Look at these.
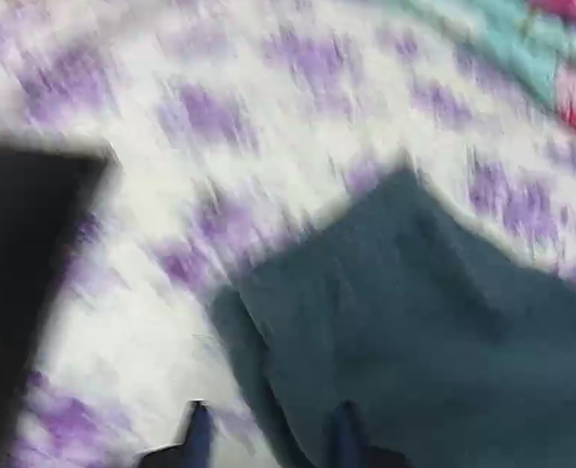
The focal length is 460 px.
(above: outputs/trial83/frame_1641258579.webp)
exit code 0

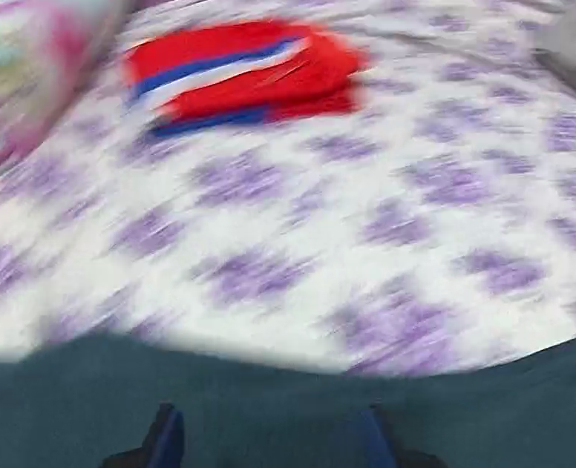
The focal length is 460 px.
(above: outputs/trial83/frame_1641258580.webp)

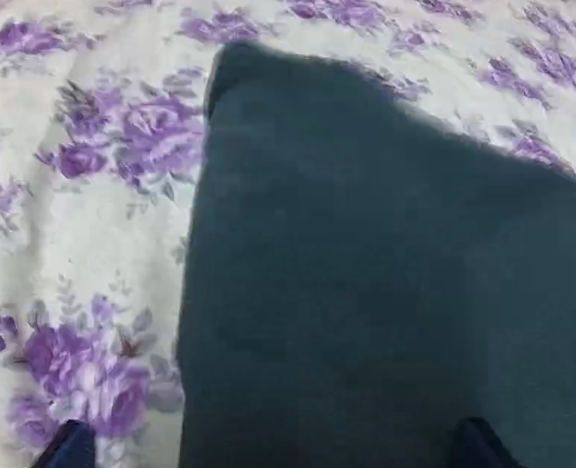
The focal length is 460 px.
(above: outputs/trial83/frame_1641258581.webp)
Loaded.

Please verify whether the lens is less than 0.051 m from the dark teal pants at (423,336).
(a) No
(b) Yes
a
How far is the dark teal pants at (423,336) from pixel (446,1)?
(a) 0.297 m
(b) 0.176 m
a
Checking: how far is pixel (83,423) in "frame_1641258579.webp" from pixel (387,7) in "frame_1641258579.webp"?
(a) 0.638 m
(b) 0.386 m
b
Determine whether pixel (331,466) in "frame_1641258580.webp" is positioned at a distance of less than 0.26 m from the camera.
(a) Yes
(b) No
a
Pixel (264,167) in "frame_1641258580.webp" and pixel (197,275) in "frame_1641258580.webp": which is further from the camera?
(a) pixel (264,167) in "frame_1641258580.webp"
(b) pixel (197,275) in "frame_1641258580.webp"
a
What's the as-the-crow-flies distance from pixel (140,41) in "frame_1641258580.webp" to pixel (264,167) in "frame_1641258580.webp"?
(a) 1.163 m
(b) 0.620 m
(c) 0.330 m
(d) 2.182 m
c
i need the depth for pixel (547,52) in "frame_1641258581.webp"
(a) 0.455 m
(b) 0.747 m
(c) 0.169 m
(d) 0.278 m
d
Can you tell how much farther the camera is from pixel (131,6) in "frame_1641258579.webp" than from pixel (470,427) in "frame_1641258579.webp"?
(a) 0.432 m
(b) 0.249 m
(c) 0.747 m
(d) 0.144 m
d
